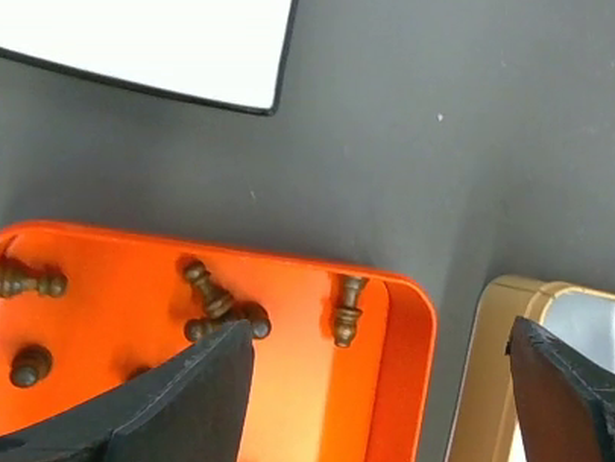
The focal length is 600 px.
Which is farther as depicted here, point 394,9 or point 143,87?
point 394,9

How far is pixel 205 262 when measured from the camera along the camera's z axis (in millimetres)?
290

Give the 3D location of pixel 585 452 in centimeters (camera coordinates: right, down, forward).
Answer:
(4.3, 3.5, 8.7)

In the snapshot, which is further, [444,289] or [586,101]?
[586,101]

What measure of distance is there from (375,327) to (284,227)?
72 mm

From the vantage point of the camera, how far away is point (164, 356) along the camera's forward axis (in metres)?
0.287

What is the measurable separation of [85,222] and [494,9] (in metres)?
0.244

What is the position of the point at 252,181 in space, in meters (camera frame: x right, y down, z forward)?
(-0.026, -0.024, 0.299)

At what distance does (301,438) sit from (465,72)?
0.217 m

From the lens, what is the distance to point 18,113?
0.892 ft

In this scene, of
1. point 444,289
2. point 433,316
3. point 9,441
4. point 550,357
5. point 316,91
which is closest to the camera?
point 9,441

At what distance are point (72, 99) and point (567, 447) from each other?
252 mm

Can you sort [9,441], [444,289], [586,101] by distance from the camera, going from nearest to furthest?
[9,441]
[444,289]
[586,101]

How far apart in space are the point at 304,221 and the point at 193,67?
3.53 inches

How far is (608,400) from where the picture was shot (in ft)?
0.281

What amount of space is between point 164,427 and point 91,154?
211mm

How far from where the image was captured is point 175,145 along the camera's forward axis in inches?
11.37

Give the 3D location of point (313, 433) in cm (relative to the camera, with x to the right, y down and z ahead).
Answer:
(0.3, 10.6, 30.7)

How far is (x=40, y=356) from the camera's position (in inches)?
10.49

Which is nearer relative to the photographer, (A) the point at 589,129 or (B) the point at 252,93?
(B) the point at 252,93

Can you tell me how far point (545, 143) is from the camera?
342mm

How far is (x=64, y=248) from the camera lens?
274 millimetres

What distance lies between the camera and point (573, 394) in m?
0.092
